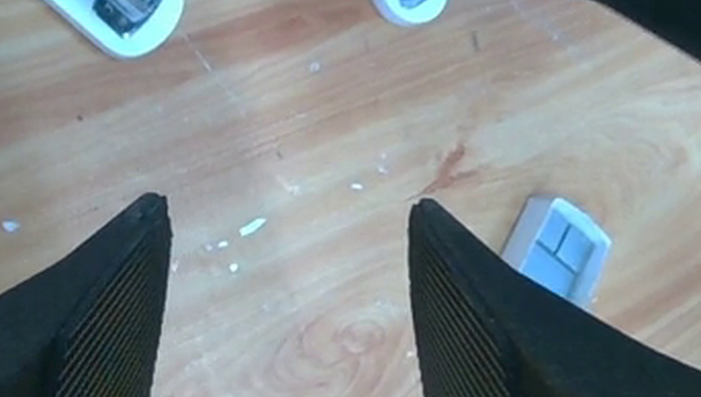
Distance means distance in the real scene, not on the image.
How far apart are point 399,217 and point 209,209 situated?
66 millimetres

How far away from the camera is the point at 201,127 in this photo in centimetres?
25.9

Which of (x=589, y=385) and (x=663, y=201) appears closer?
(x=589, y=385)

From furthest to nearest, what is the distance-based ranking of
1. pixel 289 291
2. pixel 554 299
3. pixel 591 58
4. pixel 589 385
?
pixel 591 58
pixel 289 291
pixel 554 299
pixel 589 385

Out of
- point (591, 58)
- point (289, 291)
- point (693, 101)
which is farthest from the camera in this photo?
point (693, 101)

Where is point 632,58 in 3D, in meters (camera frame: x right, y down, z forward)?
(0.109, -0.055, 0.347)

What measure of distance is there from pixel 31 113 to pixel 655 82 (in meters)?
0.239

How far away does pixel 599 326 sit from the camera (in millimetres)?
96

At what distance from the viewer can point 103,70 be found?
24.4 centimetres

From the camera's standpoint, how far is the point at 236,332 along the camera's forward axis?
26.4cm

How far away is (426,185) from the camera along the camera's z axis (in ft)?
0.977

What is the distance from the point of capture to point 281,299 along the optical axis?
0.889 ft

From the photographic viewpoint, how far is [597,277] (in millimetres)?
334

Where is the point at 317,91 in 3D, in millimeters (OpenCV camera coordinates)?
(-11, -34, 278)

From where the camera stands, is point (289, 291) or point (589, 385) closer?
point (589, 385)

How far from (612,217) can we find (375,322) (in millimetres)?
108

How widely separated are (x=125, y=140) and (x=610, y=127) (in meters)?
0.186

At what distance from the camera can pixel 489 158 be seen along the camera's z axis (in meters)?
0.311

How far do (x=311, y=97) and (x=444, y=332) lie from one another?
0.566 feet

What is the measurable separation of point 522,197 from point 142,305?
0.218 meters

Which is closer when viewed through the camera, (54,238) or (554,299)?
(554,299)

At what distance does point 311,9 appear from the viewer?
0.278m

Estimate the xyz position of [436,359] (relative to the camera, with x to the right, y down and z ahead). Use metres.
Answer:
(0.011, 0.021, 0.118)
